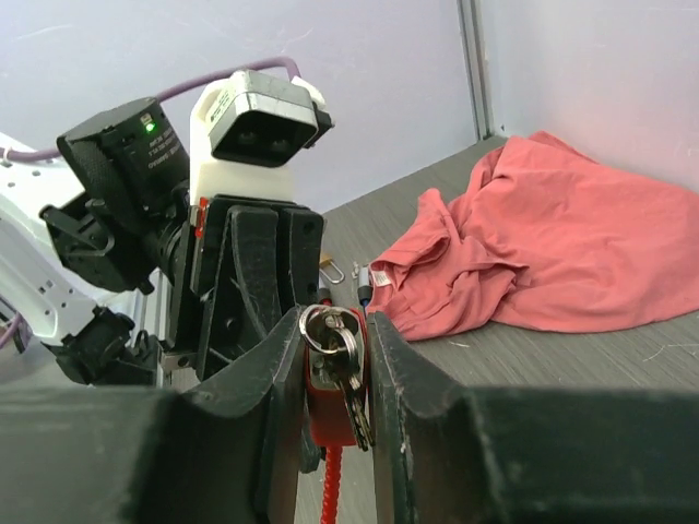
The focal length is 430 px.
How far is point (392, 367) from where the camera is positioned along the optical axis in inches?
3.62

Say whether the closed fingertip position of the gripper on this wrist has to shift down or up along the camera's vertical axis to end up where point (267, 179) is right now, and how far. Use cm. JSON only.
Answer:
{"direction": "up", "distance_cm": 6.4}

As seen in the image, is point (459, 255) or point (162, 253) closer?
point (162, 253)

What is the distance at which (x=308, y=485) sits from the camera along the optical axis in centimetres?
43.1

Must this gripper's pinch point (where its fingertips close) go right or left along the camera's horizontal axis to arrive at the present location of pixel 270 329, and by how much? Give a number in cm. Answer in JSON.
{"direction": "left", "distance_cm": 3.2}

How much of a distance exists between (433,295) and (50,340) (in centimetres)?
47.0

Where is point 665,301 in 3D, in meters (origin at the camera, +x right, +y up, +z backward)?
(0.343, -0.037, -0.452)

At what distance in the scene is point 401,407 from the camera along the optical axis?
0.217ft

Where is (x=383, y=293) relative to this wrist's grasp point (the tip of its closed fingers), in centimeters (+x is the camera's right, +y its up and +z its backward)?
(5.8, -1.9, -44.8)

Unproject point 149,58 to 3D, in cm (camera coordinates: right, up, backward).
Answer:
(-31.2, 33.4, -68.1)

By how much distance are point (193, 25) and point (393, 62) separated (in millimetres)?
352

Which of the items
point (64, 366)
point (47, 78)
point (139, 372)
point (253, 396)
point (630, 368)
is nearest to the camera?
point (253, 396)

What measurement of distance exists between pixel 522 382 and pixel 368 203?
0.470 metres

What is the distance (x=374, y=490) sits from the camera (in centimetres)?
40.7

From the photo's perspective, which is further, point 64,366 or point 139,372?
point 139,372

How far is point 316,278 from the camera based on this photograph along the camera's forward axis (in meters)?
0.225

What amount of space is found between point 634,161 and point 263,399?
70.0cm

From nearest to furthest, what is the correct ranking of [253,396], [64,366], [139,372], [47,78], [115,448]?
1. [115,448]
2. [253,396]
3. [64,366]
4. [139,372]
5. [47,78]

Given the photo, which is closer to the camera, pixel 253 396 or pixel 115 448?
pixel 115 448

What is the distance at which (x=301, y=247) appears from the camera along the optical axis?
220mm

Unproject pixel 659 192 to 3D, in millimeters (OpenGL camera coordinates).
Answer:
(410, 96, -551)

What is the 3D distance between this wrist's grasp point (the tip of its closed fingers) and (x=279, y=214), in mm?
90

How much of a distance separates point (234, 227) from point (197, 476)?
15.8 centimetres

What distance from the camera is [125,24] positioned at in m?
0.649

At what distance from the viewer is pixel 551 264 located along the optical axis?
21.09 inches

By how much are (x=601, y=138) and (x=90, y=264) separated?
68.8 cm

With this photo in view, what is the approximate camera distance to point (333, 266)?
0.699m
